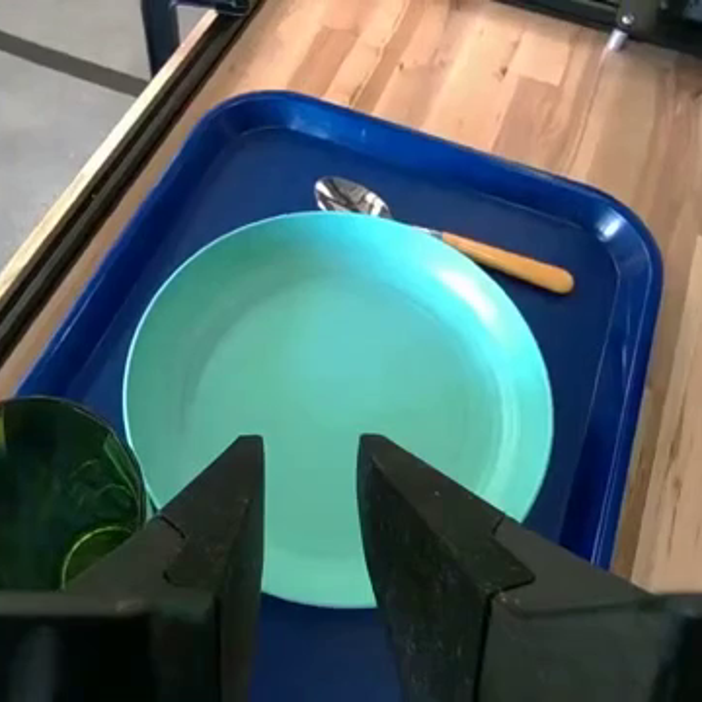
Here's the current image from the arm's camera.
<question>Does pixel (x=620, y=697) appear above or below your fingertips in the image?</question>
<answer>below</answer>
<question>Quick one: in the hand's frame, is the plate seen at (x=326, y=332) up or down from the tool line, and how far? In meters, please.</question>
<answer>0.074 down</answer>
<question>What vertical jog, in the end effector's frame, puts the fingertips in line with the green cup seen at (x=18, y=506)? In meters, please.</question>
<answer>0.105 down</answer>
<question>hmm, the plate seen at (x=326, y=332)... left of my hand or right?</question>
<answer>right</answer>
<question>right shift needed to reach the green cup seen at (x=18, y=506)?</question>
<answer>no</answer>
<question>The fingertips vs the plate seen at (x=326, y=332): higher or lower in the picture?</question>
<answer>lower</answer>
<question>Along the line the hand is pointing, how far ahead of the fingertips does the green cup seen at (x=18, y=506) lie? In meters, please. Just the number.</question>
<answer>0.148</answer>
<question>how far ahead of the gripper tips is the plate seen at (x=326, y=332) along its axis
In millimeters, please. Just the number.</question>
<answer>308</answer>
